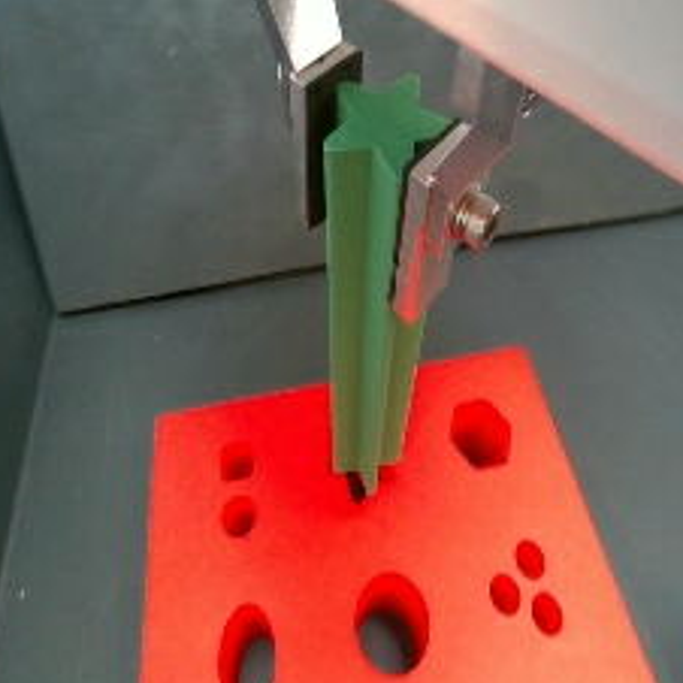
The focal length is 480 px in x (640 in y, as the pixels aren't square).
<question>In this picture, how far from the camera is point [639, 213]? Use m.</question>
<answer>I'd say 0.43 m.</answer>
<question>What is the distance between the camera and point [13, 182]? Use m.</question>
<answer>0.36 m, roughly.</answer>
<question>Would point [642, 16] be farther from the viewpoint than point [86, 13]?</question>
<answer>no</answer>
